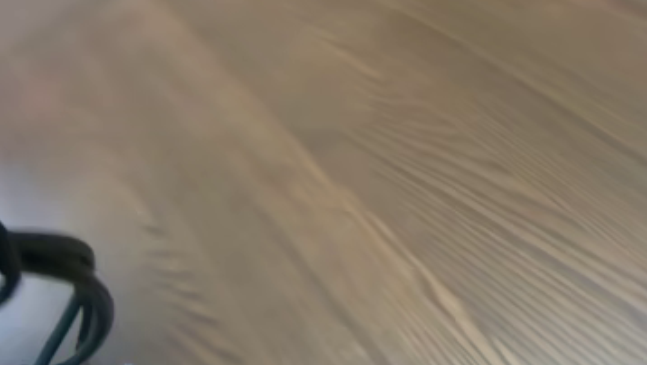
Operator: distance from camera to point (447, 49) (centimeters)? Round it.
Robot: 64
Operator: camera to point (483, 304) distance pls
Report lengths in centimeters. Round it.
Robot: 45
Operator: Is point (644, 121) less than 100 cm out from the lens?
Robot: Yes.
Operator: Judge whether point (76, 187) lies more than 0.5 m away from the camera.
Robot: Yes.
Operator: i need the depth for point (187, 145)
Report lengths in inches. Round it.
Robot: 26
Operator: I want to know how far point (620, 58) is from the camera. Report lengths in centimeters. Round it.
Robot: 56
